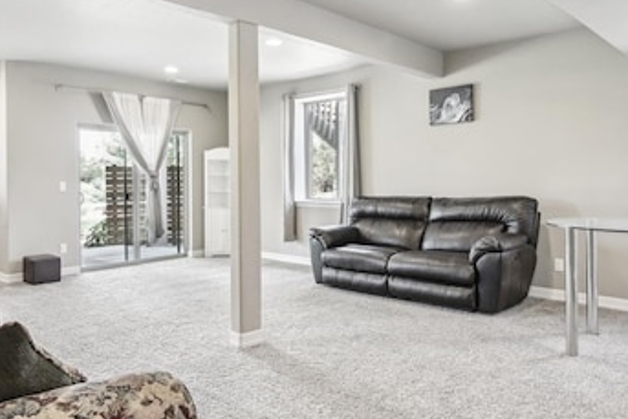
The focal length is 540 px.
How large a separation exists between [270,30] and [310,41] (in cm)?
43

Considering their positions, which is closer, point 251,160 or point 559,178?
point 251,160

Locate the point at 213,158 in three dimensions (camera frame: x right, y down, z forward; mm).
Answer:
(-1511, -777, 8034)

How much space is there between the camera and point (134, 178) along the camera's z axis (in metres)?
7.52

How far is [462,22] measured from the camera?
4812 millimetres

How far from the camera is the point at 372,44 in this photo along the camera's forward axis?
4934mm

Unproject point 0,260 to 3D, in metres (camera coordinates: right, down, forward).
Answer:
(-3.65, 0.59, 6.23)

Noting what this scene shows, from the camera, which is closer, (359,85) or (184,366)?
(184,366)

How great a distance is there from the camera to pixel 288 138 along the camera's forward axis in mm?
7364

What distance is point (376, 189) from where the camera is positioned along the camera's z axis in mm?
6644

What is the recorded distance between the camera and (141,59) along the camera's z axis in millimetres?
6124

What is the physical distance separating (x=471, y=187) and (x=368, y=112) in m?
1.60

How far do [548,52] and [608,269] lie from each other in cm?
209

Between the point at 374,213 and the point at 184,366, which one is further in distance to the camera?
the point at 374,213

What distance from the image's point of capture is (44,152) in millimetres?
6394

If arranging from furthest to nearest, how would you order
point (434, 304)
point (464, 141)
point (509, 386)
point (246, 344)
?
point (464, 141)
point (434, 304)
point (246, 344)
point (509, 386)

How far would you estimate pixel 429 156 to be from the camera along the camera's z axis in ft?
20.2

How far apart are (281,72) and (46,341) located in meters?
4.28

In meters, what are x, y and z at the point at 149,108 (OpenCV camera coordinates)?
(-2.28, -1.40, 7.37)

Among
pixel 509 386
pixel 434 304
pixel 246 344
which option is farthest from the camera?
pixel 434 304

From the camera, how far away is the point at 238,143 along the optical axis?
372cm

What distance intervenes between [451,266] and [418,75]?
229 centimetres

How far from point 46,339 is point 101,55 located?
11.0 ft
